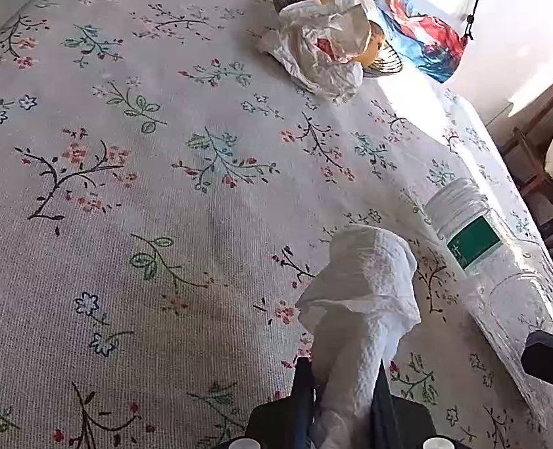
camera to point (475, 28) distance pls roughly 108.0 centimetres
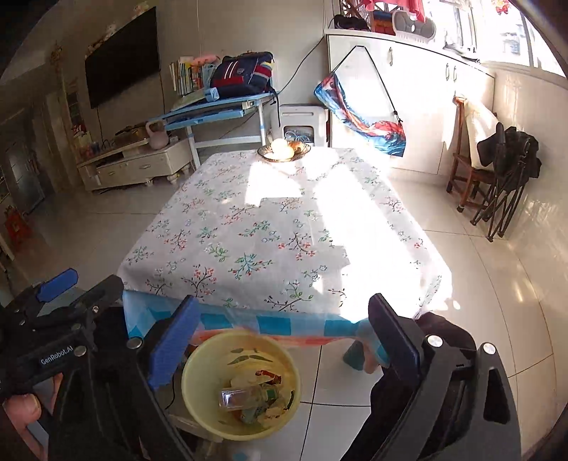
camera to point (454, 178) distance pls roughly 113.7 centimetres
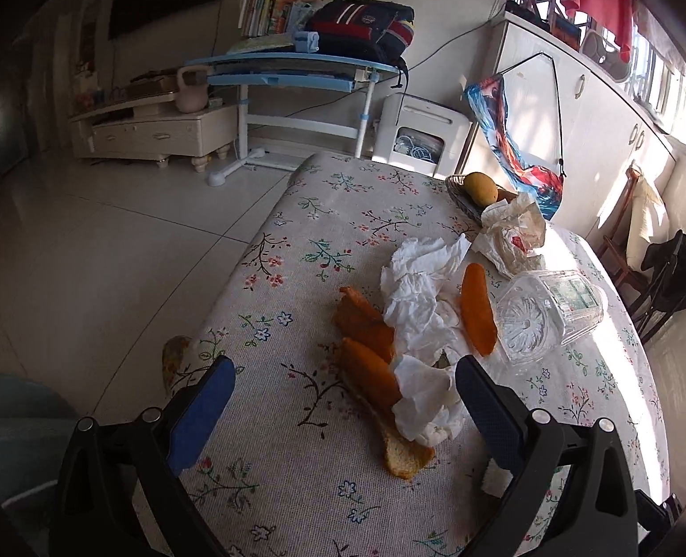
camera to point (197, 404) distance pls roughly 7.6 centimetres
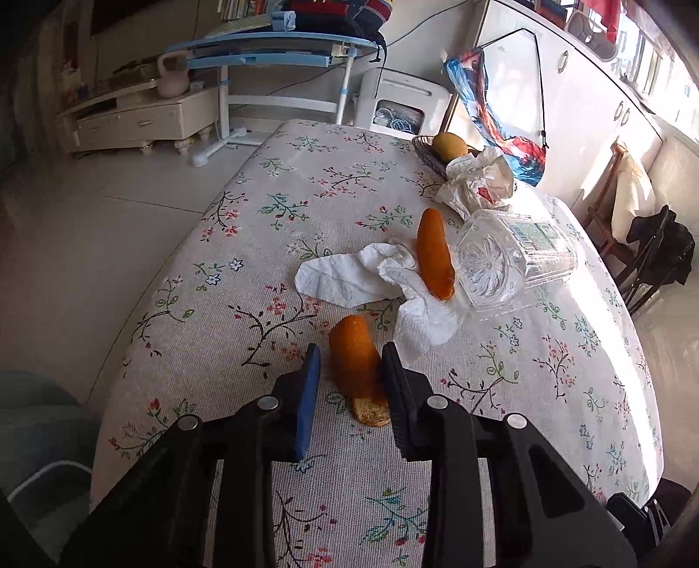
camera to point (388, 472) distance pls roughly 9.9 centimetres
